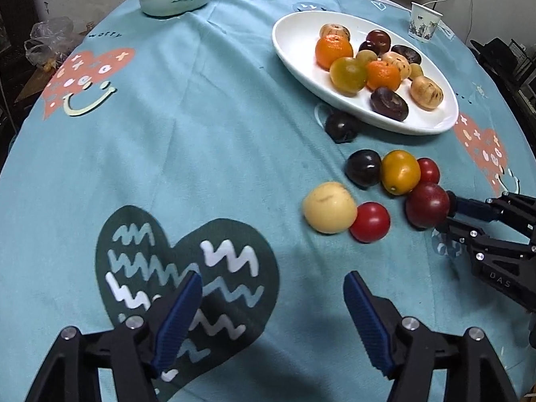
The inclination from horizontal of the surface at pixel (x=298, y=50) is 18 degrees.
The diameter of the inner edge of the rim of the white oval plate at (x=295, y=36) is 0.237 m.
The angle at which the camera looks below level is 66 degrees.
